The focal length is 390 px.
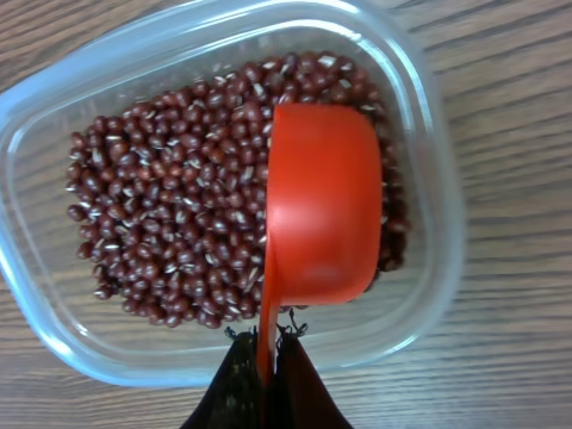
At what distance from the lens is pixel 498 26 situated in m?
0.152

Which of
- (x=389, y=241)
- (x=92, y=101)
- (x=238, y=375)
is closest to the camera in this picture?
(x=238, y=375)

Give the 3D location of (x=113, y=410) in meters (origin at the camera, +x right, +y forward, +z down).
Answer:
(-0.115, 0.255, 0.131)

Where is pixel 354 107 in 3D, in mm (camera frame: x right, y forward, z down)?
(25, 143, -39)

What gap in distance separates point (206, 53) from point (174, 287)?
10.5cm

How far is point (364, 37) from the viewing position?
0.529ft

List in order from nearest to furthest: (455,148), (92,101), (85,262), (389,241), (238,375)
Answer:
(238,375) < (389,241) < (455,148) < (92,101) < (85,262)

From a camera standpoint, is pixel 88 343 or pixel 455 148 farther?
pixel 88 343

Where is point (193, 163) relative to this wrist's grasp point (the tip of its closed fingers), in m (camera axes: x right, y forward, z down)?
(-0.033, 0.055, -0.054)

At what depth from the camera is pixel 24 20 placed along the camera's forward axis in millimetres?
187

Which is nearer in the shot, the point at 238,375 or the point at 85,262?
the point at 238,375

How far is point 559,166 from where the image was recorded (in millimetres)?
162

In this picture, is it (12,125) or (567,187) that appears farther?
(12,125)

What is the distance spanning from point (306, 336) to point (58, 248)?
0.153 metres

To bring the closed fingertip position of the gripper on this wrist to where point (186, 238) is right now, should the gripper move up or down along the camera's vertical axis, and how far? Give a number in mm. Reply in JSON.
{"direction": "up", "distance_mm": 25}

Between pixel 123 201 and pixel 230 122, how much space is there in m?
0.056

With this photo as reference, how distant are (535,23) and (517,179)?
6.1cm

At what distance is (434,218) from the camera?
177 millimetres

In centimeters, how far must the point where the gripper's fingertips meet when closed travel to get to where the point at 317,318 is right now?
11.4

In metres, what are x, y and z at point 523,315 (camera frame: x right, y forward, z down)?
(0.112, 0.184, 0.047)

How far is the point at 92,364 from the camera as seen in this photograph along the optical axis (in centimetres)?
24.4

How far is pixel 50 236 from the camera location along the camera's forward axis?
22.3cm

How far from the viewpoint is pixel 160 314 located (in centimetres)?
16.3

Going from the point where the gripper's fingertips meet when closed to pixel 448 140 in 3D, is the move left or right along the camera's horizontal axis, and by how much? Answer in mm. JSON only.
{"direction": "right", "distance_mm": 72}

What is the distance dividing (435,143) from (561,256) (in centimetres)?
7.6

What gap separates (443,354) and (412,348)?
1.5 centimetres

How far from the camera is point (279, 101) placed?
0.142 meters
